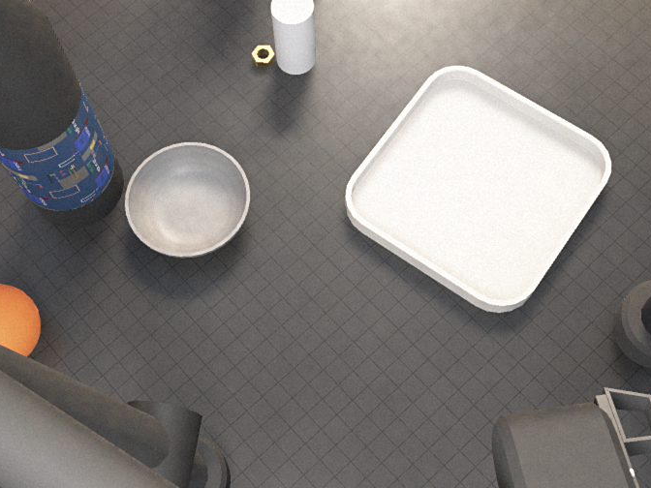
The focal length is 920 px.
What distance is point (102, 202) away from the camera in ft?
2.72

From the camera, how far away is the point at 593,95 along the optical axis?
89.1cm

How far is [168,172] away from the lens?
0.85 m

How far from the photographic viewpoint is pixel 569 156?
0.86m

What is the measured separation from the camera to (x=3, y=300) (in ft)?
2.48

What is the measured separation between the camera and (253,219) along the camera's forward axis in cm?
84.8

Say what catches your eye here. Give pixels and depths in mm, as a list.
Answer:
- cylinder [294,35]: 844 mm
- tray [478,187]: 853 mm
- bowl [187,199]: 852 mm
- nut [261,51]: 910 mm

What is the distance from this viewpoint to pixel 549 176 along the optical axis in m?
0.86

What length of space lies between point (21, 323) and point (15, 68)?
0.759ft

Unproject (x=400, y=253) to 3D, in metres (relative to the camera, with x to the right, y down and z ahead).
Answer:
(0.067, 0.008, 0.823)

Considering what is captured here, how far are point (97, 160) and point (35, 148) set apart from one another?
0.264 feet

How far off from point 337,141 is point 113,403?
1.323 ft

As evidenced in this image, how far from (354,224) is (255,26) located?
0.24m

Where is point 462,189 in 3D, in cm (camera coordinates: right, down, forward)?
(12.6, -5.0, 85.3)

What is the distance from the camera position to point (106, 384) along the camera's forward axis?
0.79m
